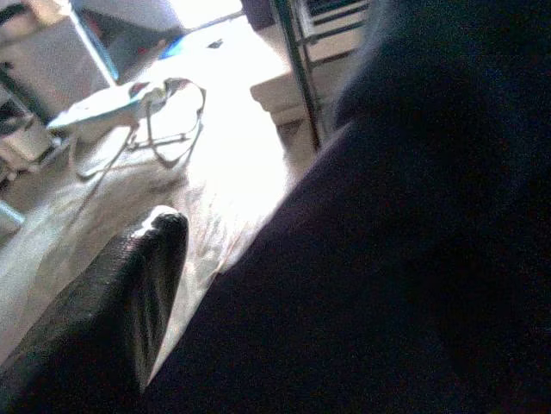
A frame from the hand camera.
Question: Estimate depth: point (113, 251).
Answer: 7.3 cm

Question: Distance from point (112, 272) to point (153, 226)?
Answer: 1.9 cm

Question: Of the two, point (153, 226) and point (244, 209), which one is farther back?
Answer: point (244, 209)

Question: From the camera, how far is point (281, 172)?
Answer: 103.5 cm

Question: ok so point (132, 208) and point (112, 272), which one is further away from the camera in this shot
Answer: point (132, 208)

